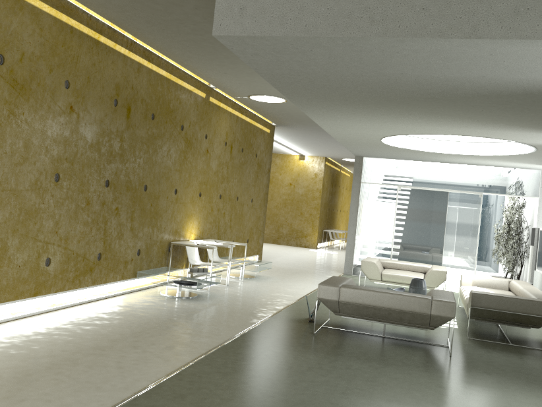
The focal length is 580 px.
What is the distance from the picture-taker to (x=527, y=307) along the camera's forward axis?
709 cm

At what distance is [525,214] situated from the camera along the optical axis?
13870mm

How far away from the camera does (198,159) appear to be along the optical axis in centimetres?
981

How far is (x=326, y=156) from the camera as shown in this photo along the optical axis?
2072 centimetres

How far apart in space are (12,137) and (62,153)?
0.78 m

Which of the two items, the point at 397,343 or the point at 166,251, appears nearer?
the point at 397,343

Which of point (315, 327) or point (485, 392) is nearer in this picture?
point (485, 392)

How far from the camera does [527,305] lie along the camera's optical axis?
7093mm

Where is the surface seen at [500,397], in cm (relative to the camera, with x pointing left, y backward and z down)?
(-190, -490, 160)

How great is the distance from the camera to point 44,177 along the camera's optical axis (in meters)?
5.97

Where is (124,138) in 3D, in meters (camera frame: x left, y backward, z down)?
(1.87, -7.42, -0.83)

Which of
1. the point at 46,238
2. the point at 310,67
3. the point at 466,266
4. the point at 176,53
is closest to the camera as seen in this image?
the point at 310,67

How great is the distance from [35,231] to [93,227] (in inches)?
41.7

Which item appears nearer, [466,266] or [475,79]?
[475,79]

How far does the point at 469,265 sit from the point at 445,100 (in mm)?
7146

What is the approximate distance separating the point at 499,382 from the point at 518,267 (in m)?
9.68

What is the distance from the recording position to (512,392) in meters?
5.08

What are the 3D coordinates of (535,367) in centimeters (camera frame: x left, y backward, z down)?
(-274, -613, 169)

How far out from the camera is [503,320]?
731 cm

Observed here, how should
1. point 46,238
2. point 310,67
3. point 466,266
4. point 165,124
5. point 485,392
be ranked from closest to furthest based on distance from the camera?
point 485,392 < point 310,67 < point 46,238 < point 165,124 < point 466,266

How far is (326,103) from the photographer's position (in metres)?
7.16

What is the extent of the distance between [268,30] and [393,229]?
9133 mm

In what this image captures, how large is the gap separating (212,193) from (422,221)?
498 cm
